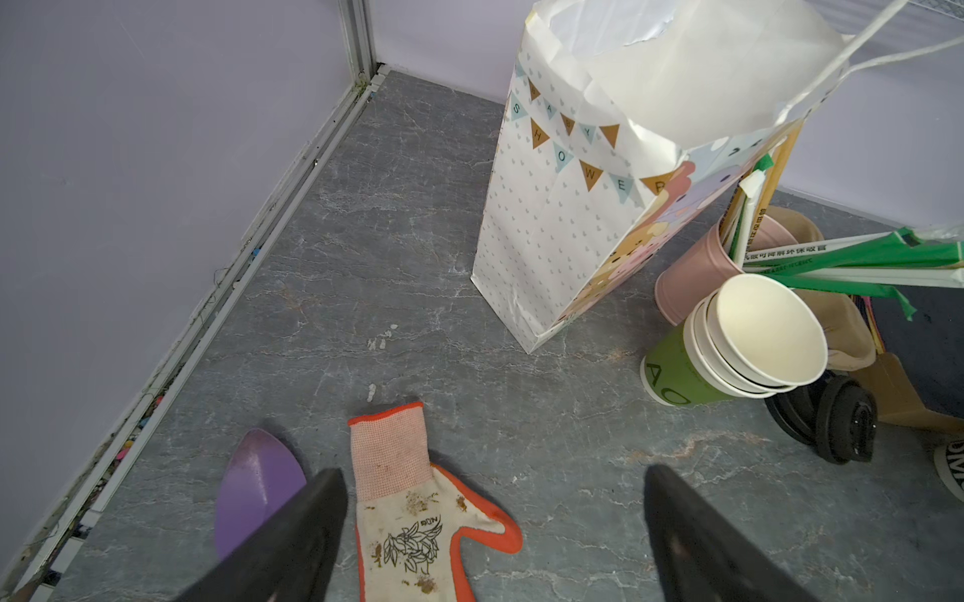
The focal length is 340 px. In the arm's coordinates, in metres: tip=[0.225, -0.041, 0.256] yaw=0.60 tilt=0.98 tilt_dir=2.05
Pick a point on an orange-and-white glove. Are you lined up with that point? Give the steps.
Orange-and-white glove: pixel (419, 510)
Spot straight below the gripper: (443, 493)
Gap right in the image ≈ -0.019 m
Gap up in the image ≈ -0.012 m
Image right, in the arm's axes = (cos(yaw), sin(yaw)) = (cos(0.60), sin(0.60)) = (0.825, 0.565)
Image up, in the arm's axes = (-sin(yaw), cos(yaw)) = (-0.565, 0.825)
Move = gap right × image right + gap up × image up = -0.019 × (0.825, 0.565) + (-0.012) × (-0.565, 0.825) = (-0.009, -0.021) m
Target = tip + move = (0.225, -0.041) + (-0.009, -0.021) = (0.216, -0.062) m
Length of the move = √((-0.009)² + (-0.021)²) = 0.023 m
Lined up (within 0.02 m)? 0.023 ≥ 0.02, so no
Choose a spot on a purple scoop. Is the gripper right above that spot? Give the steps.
Purple scoop: pixel (262, 479)
Spot straight below the gripper: (443, 493)
Gap right in the image ≈ -0.154 m
Gap up in the image ≈ 0.011 m
Image right, in the arm's axes = (cos(yaw), sin(yaw)) = (cos(0.60), sin(0.60)) = (0.825, 0.565)
Image up, in the arm's axes = (-sin(yaw), cos(yaw)) = (-0.565, 0.825)
Move = gap right × image right + gap up × image up = -0.154 × (0.825, 0.565) + 0.011 × (-0.565, 0.825) = (-0.133, -0.078) m
Target = tip + move = (0.225, -0.041) + (-0.133, -0.078) = (0.092, -0.119) m
Length of the move = √((-0.133)² + (-0.078)²) = 0.154 m
Lined up (within 0.02 m)? 0.154 ≥ 0.02, so no
